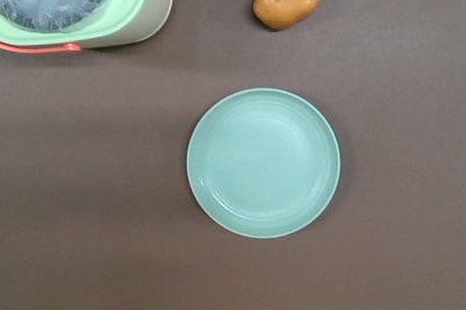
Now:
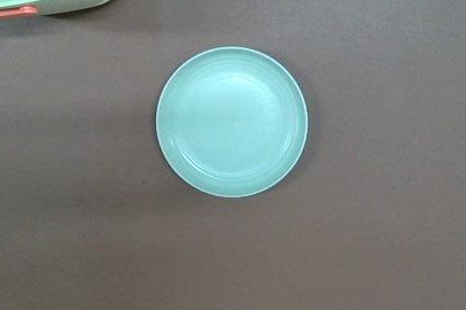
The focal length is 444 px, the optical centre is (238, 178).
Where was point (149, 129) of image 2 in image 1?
[180, 164]
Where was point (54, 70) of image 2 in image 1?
[89, 101]
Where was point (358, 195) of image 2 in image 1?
[387, 243]
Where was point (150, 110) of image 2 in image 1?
[182, 146]
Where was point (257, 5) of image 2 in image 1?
[295, 48]
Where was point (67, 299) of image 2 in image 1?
out of view
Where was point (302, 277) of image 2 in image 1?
out of view
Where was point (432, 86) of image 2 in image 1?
out of view
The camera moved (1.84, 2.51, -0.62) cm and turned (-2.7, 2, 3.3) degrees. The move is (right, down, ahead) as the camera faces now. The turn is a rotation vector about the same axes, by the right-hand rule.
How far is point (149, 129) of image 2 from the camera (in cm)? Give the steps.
In image 1: (180, 164)
Lens distortion: small
With the camera's turn undone = (180, 164) rotated by (2.7, -2, -3.3) degrees = (163, 147)
Parallax in y = 147 - 129 = 18 px
Pixels from centre = 147 - 178 = -31 px
Depth = (focal length × move down - pixels from centre × move ahead) / parallax = (444 × 2.51 - (-31) × (-0.62)) / 18 = (1114.44 - 19.22) / 18 = 1095.22 / 18 = 60.8 cm
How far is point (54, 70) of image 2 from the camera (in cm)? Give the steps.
In image 1: (89, 101)
Lens distortion: small
With the camera's turn undone = (89, 101) rotated by (2.7, -2, -3.3) degrees = (65, 88)
Parallax in y = 88 - 70 = 18 px
Pixels from centre = 88 - 178 = -90 px
Depth = (focal length × move down - pixels from centre × move ahead) / parallax = (444 × 2.51 - (-90) × (-0.62)) / 18 = (1114.44 - 55.8) / 18 = 1058.64 / 18 = 58.8 cm
